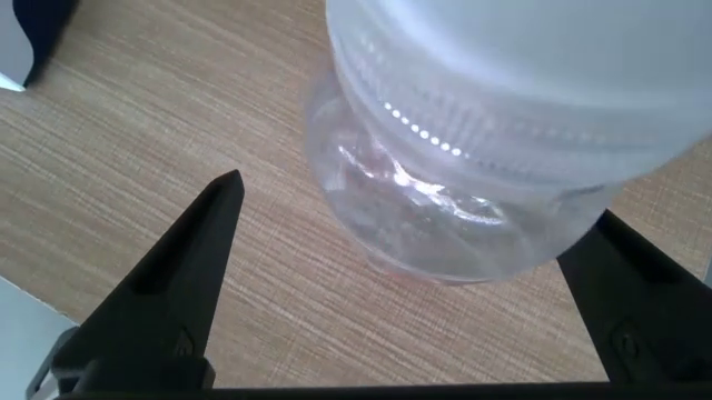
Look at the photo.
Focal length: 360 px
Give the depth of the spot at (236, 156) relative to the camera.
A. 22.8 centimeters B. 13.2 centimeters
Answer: A.
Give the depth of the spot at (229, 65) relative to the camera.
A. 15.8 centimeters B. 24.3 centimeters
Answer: B.
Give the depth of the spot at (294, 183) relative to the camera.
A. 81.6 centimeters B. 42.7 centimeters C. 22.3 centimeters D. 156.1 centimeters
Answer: C.
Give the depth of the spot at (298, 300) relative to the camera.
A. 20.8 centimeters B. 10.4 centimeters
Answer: A.
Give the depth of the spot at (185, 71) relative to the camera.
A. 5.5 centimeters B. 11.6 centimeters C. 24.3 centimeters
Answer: C.
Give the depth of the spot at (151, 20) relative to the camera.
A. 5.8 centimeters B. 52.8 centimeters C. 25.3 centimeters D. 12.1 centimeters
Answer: C.
